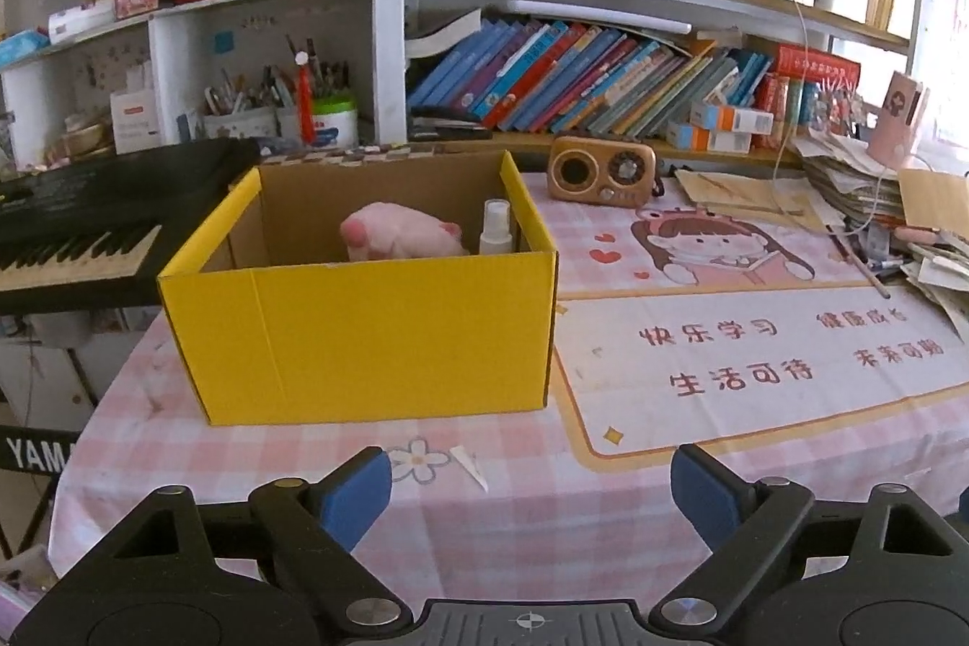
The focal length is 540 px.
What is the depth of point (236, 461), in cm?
29.8
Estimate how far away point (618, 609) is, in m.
0.059
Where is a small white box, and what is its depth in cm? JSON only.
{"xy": [133, 110], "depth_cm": 70.0}
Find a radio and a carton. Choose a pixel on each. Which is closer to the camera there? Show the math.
Radio: at (585, 169), depth ~ 66.1 cm
Carton: at (285, 332), depth ~ 29.0 cm
Compare the depths: 29.0 < 66.1
Answer: carton
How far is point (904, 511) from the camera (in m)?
0.075
